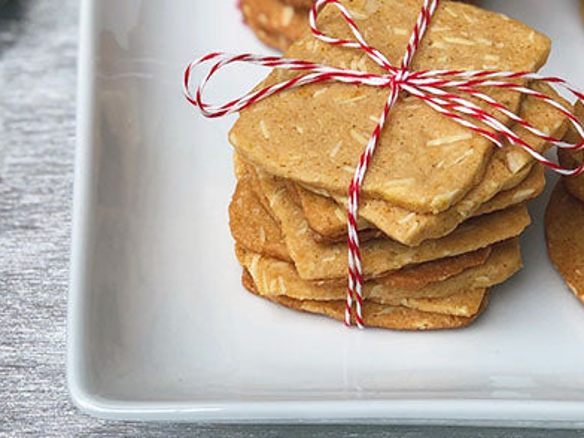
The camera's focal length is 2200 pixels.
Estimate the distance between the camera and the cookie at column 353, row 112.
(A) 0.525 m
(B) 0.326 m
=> (A) 0.525 m
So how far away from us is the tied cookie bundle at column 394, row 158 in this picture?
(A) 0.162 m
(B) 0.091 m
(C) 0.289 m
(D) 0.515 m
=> (D) 0.515 m
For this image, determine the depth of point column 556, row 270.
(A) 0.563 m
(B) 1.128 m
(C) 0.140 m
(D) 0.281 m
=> (A) 0.563 m
